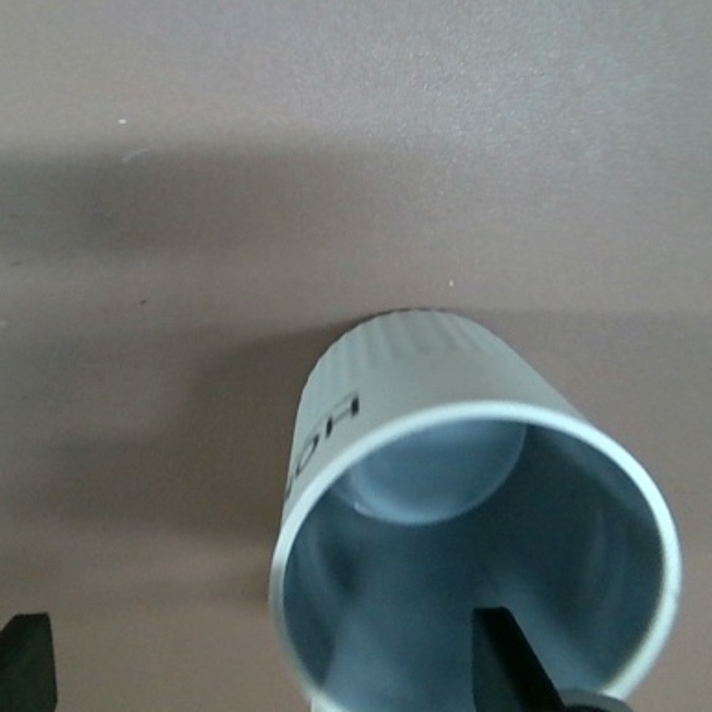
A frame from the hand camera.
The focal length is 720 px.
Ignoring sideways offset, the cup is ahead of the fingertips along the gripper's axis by 71mm.
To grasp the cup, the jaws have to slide right.
